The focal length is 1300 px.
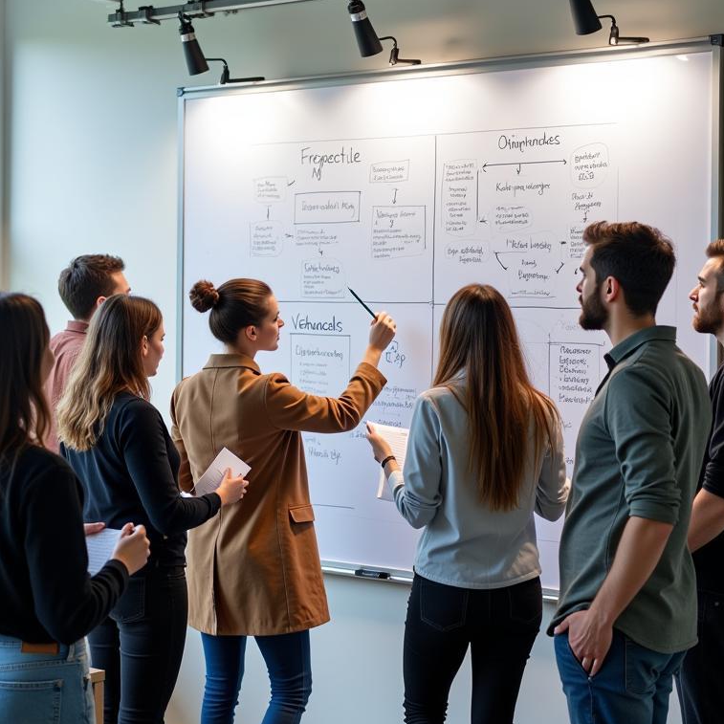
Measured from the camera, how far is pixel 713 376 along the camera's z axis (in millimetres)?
3377

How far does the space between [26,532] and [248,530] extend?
1.45 meters

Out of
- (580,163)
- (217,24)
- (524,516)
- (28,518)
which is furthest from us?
(217,24)

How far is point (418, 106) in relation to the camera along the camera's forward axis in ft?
13.6

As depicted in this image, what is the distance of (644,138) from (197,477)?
1584mm

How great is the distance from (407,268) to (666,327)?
160 centimetres

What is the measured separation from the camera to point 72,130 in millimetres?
5078

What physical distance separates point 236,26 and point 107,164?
772 millimetres

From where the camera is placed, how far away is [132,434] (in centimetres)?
313

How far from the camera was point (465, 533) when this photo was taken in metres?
3.15

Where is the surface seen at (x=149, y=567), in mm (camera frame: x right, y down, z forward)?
(-532, 516, 3250)

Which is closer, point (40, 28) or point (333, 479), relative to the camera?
point (333, 479)

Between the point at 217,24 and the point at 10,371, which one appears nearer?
the point at 10,371

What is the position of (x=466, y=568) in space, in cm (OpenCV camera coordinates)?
(25, 50, 316)

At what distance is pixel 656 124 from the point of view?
3699 millimetres

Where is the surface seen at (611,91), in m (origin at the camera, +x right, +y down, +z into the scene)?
(0.72, -0.78, 3.78)

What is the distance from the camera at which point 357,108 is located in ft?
14.0

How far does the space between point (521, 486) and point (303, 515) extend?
2.32 feet

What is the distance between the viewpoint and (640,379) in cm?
259

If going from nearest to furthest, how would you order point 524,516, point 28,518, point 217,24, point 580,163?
1. point 28,518
2. point 524,516
3. point 580,163
4. point 217,24

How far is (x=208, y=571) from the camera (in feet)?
11.7

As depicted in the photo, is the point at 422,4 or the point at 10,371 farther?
the point at 422,4

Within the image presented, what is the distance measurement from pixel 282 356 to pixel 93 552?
5.88 ft
